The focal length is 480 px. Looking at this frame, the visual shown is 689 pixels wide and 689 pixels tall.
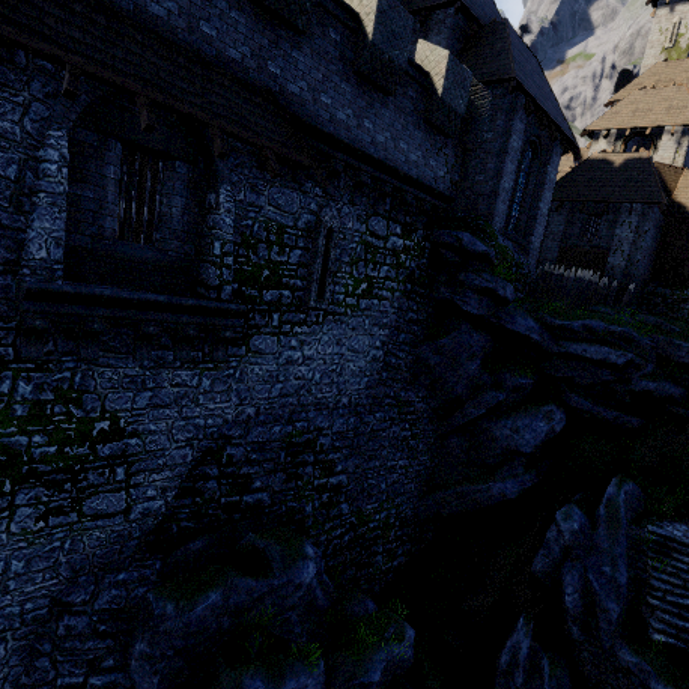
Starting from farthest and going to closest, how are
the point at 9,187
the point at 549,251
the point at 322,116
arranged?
the point at 549,251 > the point at 322,116 > the point at 9,187

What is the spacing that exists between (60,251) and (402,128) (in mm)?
9348

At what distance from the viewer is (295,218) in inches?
495

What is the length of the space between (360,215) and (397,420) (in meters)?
7.05

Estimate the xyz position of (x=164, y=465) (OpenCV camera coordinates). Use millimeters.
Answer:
(-4078, 2846, 11297)

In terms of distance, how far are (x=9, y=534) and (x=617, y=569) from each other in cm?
1596

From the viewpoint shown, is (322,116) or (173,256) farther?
(322,116)

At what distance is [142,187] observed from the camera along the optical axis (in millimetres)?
15083

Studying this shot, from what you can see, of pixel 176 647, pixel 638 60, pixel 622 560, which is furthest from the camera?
pixel 638 60

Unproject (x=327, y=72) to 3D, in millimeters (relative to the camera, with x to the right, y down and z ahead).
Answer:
(-319, -6205, 11908)

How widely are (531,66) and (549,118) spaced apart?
8.14 ft

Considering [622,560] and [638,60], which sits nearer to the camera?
[622,560]

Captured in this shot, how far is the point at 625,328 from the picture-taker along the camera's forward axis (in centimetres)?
1924

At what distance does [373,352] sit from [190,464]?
21.9 ft

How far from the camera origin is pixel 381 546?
1643 cm

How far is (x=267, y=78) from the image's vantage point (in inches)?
429

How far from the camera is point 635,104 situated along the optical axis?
31.5 metres

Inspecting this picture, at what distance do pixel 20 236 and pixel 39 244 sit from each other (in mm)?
305

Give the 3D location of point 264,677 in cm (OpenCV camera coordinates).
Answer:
(-167, 701, 966)

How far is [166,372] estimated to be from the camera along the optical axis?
35.8ft

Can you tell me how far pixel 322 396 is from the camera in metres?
14.5

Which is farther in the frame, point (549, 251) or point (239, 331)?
point (549, 251)

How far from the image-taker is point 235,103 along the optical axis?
10081 millimetres
